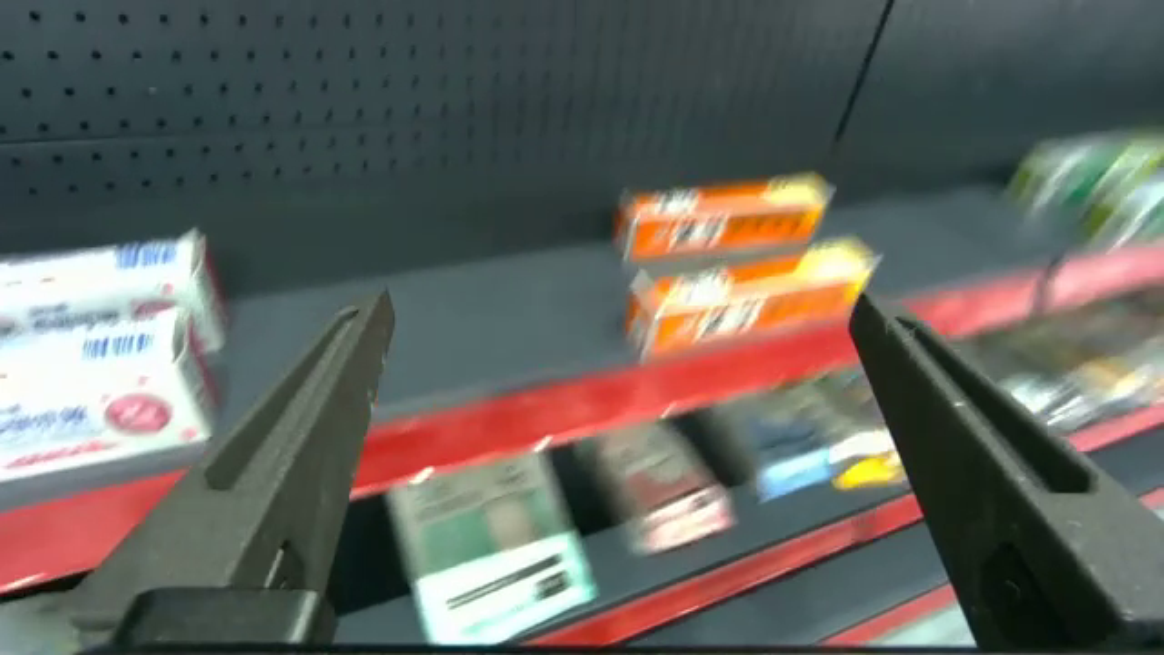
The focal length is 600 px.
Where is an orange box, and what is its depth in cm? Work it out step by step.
Pixel: (750, 215)
Edges: (721, 185), (729, 250)
Apparent span = √((729 − 721)² + (250 − 185)²) = 65 px
Real span ≈ 5.6 cm
Distance from the camera = focal length × real span / apparent span = 600 × 5.6 / 65 = 51.7 cm
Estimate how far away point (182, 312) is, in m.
0.312
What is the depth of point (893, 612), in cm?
113.8
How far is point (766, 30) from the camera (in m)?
0.628
